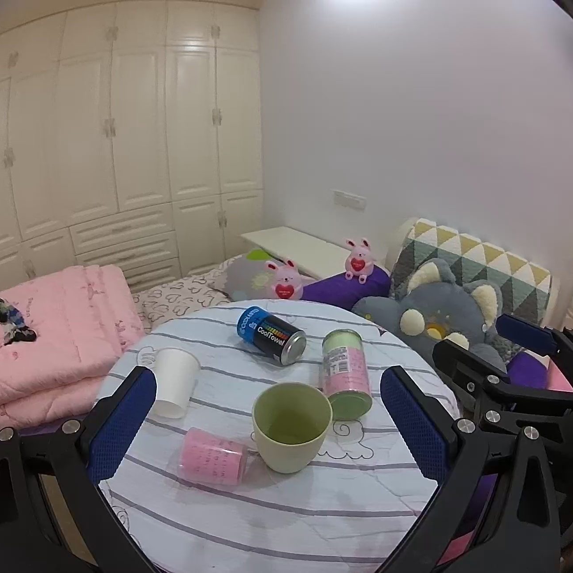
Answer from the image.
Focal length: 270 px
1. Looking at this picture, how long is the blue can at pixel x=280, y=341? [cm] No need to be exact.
I'd say 12 cm.
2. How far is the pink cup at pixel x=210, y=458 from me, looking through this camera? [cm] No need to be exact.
Its depth is about 24 cm.
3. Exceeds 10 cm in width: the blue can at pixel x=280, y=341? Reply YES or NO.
NO
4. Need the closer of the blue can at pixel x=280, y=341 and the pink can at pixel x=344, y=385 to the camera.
I'd say the pink can.
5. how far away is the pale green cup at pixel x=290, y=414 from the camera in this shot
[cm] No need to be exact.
Looks like 30 cm.
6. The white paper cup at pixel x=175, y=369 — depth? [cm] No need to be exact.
About 35 cm from the camera.
